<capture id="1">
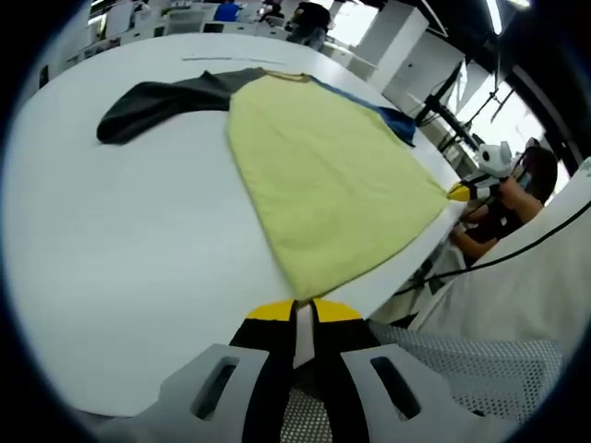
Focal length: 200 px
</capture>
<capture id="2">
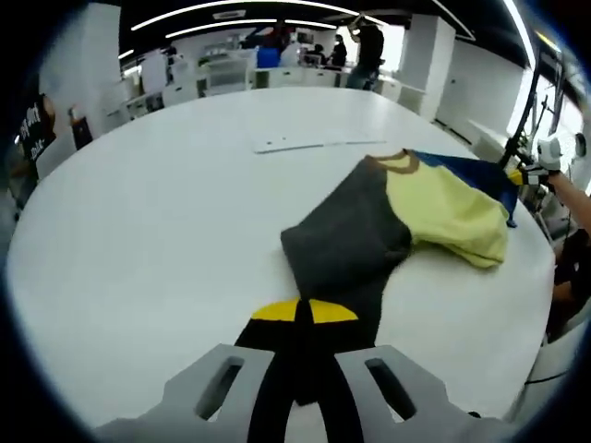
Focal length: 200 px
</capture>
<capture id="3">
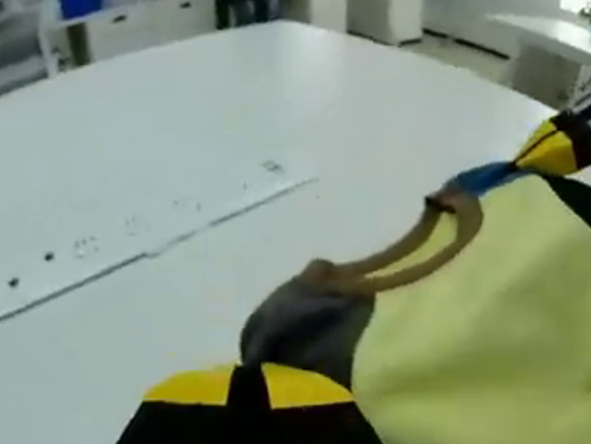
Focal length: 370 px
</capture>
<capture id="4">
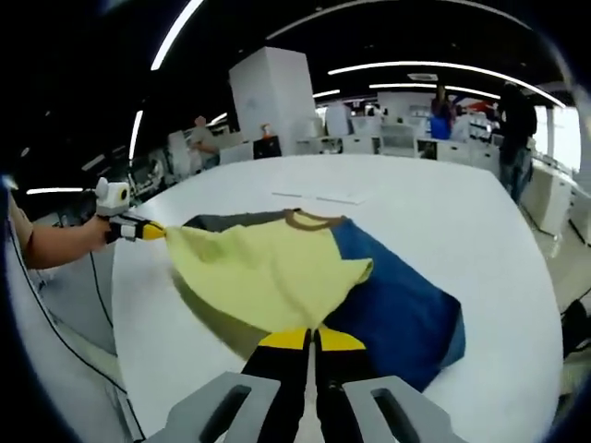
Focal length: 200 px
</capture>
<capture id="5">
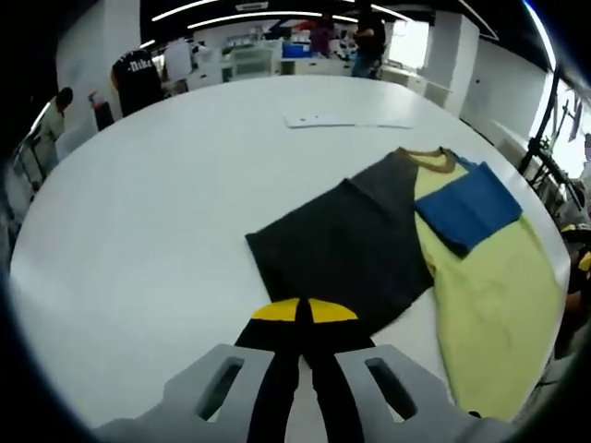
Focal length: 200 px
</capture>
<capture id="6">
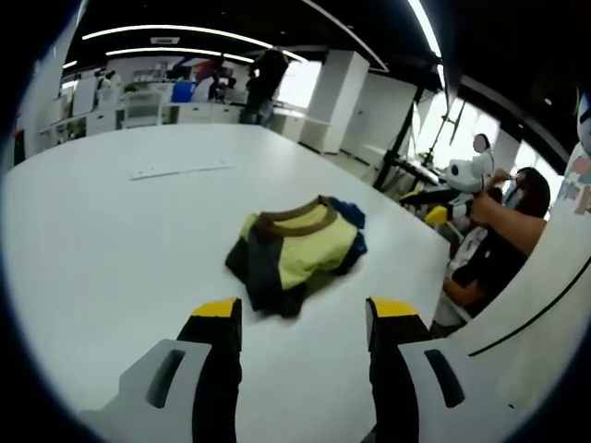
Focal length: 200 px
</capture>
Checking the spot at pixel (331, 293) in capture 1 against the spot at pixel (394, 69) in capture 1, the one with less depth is the spot at pixel (331, 293) in capture 1.
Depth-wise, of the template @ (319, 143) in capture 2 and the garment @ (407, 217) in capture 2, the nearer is the garment.
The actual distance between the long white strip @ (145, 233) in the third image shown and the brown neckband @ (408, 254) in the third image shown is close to 181 millimetres.
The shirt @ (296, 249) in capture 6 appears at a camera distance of 253 millimetres.
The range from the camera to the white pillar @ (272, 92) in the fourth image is 2291 millimetres.
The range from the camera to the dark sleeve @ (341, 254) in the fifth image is 159 millimetres.
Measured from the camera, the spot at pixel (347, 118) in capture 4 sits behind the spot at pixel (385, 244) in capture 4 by 1811 millimetres.
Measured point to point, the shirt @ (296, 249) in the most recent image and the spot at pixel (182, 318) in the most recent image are 164 millimetres apart.
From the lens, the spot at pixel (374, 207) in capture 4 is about 408 millimetres away.
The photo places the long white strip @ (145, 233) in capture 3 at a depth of 251 millimetres.
